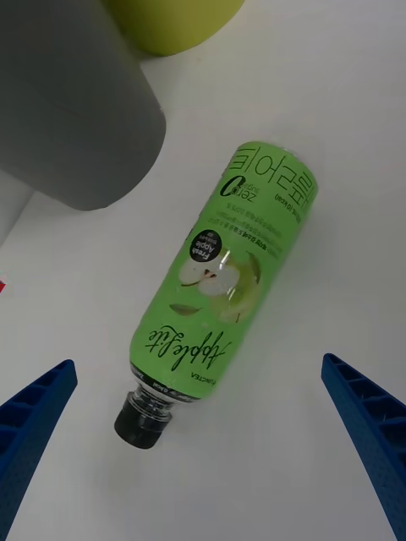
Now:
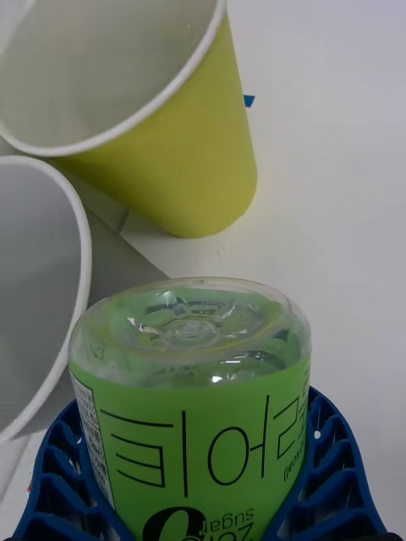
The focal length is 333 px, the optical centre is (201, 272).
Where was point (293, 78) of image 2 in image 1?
out of view
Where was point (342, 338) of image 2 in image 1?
[333, 104]
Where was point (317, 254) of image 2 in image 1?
[312, 32]
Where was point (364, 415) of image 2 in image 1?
[353, 175]
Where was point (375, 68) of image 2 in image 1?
out of view
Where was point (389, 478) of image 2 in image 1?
[378, 236]
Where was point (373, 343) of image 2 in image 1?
[371, 99]
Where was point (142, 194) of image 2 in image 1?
out of view
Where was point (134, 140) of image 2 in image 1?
out of view
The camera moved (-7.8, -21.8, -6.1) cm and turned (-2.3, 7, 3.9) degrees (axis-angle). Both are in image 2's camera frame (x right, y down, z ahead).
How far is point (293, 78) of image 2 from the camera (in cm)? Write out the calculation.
Same point in image 1: out of view, so can't triangulate
Estimated depth: about 43.2 cm
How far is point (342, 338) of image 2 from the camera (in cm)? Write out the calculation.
Same point in image 1: (333, 104)
Lens distortion: small
Without the rotation = (333, 104) rotated by (2.3, -7, -3.9) degrees = (278, 86)
Parallax in y = 86 - 338 = -252 px
Pixels from centre = 86 - 272 = -186 px
Depth = (focal length * move down - pixels from centre * move ahead) / parallax = (333 * (-21.8) - (-186) * (-6.1)) / (-252) = (-7259.4 - 1134.6) / (-252) = -8394 / (-252) = 33.3 cm
